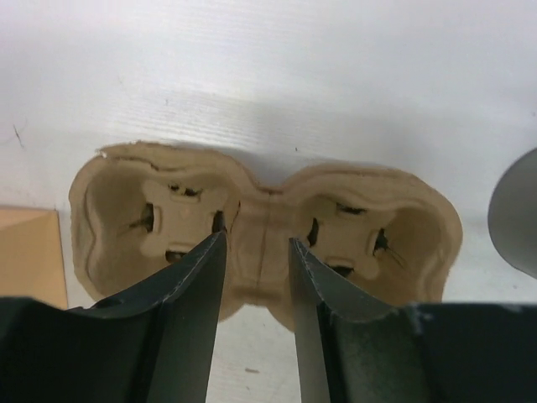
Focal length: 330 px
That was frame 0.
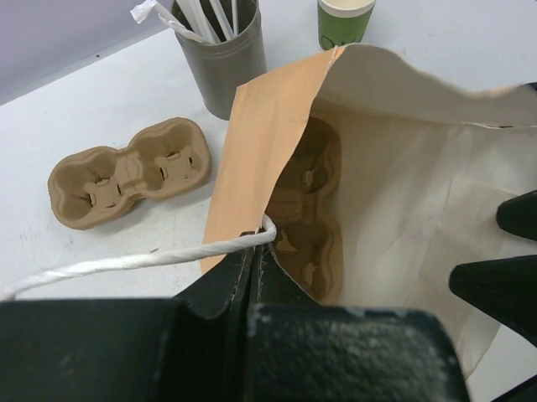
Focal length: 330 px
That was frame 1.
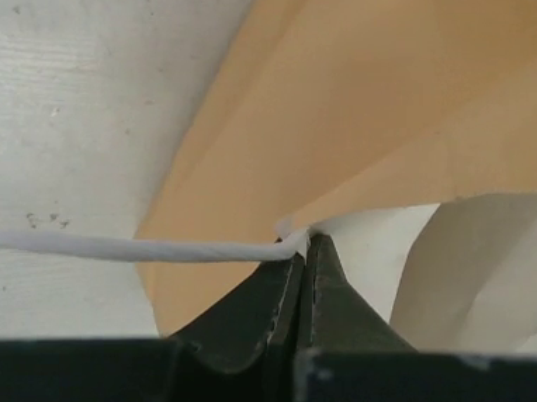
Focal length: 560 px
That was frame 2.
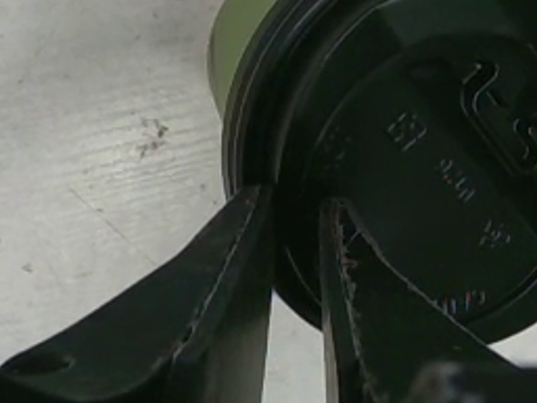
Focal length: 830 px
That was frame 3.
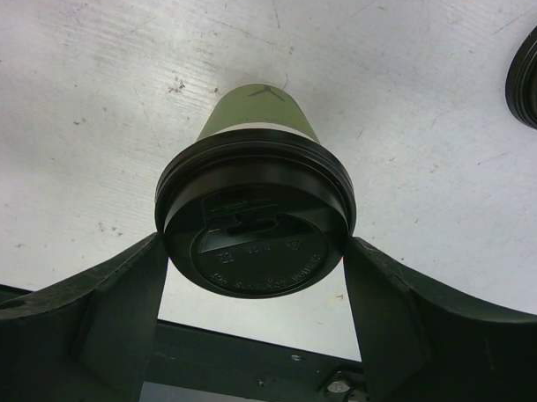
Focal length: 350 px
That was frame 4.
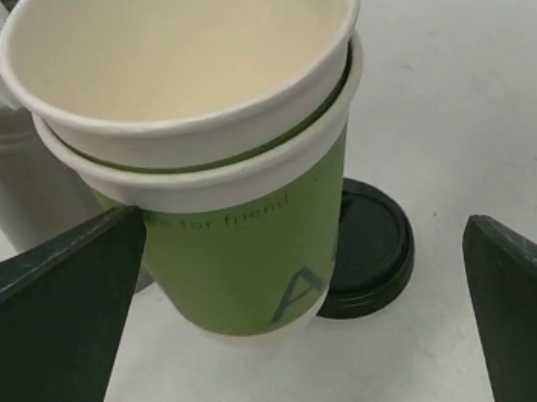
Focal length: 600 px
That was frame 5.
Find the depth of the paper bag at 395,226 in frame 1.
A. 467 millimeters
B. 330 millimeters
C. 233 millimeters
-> C.
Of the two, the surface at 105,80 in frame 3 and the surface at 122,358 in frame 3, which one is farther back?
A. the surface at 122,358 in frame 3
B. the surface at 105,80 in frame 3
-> B.
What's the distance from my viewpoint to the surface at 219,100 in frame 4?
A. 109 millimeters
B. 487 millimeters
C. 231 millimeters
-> C.
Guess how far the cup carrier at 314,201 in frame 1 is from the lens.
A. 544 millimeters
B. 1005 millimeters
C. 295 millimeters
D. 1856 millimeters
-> C.
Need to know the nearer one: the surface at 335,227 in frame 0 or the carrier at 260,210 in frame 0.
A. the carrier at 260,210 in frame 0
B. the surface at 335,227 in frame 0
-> A.
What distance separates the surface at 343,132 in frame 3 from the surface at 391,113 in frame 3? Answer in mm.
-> 9 millimeters
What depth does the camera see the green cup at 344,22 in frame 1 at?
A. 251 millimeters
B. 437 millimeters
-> B.
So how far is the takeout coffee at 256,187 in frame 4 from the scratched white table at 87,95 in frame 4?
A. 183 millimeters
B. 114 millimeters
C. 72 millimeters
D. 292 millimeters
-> A.
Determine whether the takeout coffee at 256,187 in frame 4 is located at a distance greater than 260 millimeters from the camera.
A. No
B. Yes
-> A.
